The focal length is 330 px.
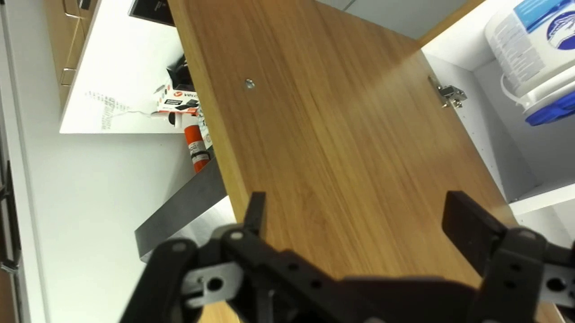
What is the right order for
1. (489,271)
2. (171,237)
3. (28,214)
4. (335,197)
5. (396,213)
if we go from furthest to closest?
(28,214), (171,237), (396,213), (335,197), (489,271)

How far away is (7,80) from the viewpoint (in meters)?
1.191

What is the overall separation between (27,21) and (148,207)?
2.834 ft

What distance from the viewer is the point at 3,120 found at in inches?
46.96

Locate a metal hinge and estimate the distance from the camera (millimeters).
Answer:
[451, 95], 526 millimeters

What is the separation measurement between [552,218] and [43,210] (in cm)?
153.8

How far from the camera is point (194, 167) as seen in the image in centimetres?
148.7

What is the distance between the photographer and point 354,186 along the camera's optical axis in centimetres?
27.5

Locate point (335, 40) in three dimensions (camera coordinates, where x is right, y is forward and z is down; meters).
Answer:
(0.053, 0.370, -0.137)

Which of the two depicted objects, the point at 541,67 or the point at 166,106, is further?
the point at 166,106

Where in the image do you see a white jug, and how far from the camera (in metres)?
[516, 58], 0.518 metres

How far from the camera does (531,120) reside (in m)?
0.540

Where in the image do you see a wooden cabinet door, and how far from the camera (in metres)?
(333, 116), 0.300 metres

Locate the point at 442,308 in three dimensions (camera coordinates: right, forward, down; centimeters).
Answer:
(4.0, 8.5, 3.8)

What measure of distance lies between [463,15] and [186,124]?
3.980ft

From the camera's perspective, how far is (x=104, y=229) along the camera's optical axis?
50.97 inches

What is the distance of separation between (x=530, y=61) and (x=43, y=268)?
4.887 feet

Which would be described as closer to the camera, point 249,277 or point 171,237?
point 249,277

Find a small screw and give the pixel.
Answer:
(249, 84)

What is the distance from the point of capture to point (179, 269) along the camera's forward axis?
98 mm

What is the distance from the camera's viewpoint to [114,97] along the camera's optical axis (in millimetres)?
1182
